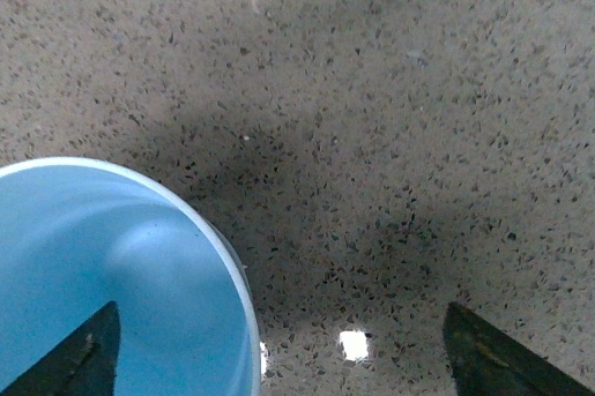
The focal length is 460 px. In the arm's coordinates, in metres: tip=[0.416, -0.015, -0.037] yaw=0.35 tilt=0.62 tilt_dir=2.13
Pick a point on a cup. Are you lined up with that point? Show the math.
Cup: pixel (47, 239)
Going straight down, the gripper lands at: (271, 314)
Gap right in the picture ~ -0.063 m
Gap up in the picture ~ 0.015 m
Picture right, in the arm's axes = (cos(yaw), sin(yaw)) = (cos(0.35), sin(0.35)) = (0.939, 0.343)
Picture up, in the arm's axes = (-sin(yaw), cos(yaw)) = (-0.343, 0.939)
Move = gap right * picture right + gap up * picture up = -0.063 * (0.939, 0.343) + 0.015 * (-0.343, 0.939) = (-0.064, -0.008) m
New position = tip + move = (0.416, -0.015) + (-0.064, -0.008) = (0.352, -0.023) m
Length of the move = sqrt((-0.064)**2 + (-0.008)**2) = 0.064 m
Lined up (within 0.02 m)? 0.064 >= 0.02, so no
